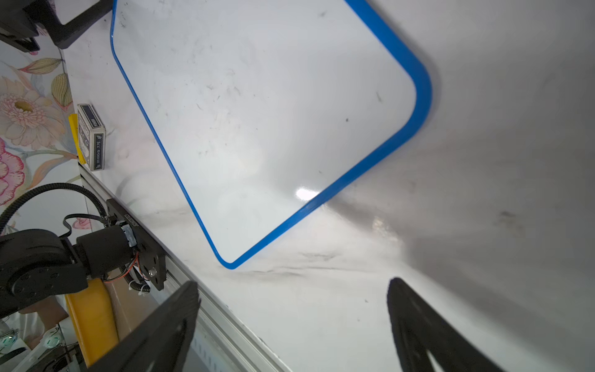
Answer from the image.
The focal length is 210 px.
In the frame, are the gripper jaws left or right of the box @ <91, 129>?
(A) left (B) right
(B) right
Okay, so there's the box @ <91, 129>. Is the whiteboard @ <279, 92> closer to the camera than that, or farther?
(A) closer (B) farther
(A) closer
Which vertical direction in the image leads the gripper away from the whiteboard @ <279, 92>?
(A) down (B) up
(A) down
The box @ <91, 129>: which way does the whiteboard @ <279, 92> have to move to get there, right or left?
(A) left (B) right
(A) left
